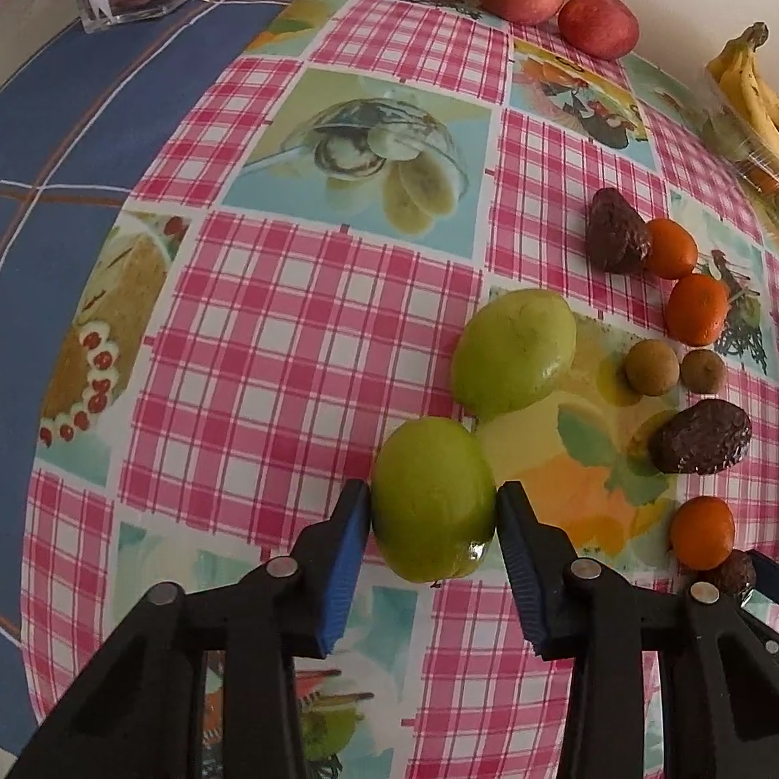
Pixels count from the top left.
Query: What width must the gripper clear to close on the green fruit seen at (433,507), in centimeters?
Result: Just about 3.4 cm.
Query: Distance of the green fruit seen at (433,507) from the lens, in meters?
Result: Close to 0.101 m.
